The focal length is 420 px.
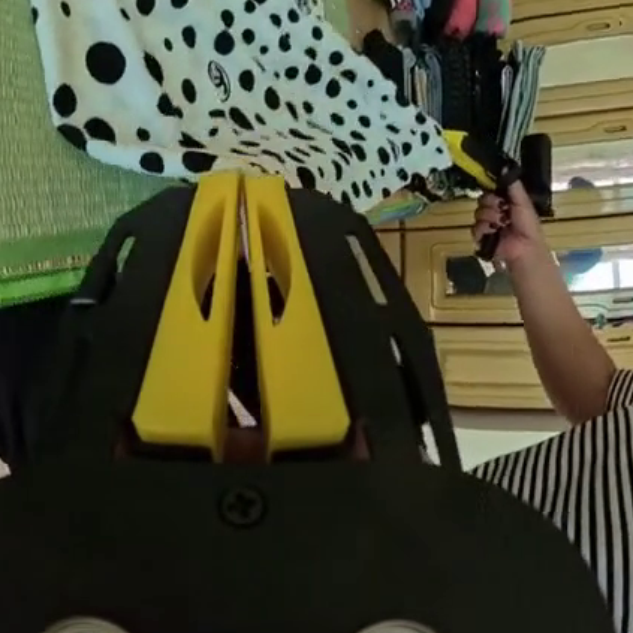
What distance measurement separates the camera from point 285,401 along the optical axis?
0.243 feet

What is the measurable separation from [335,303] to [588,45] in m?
1.749

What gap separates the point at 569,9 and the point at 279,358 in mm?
1767

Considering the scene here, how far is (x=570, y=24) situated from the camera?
1.146 meters

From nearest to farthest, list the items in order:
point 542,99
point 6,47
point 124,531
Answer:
point 124,531
point 6,47
point 542,99

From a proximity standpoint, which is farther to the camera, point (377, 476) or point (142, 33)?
point (142, 33)

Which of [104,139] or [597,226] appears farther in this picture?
[597,226]

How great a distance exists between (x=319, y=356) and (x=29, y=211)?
19.9 cm

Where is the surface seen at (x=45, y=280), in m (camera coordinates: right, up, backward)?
(-0.152, 0.013, -0.208)

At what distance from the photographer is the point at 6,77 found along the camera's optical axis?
15.9cm

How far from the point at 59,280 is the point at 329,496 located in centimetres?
22.2

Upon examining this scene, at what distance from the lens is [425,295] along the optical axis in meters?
1.695

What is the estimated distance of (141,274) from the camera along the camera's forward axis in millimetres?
84

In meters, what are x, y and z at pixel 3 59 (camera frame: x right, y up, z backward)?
(-0.169, 0.130, -0.154)

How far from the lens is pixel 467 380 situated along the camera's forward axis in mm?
1748

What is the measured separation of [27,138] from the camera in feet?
0.588

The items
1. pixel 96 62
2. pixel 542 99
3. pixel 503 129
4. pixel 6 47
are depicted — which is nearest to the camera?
pixel 6 47

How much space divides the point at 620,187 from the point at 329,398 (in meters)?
1.723

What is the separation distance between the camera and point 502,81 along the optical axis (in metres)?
0.993

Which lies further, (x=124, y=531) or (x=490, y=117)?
(x=490, y=117)

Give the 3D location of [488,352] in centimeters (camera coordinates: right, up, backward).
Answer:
(68.4, -16.8, -166.1)

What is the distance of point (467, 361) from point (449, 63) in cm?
114.0

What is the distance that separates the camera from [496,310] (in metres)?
1.595
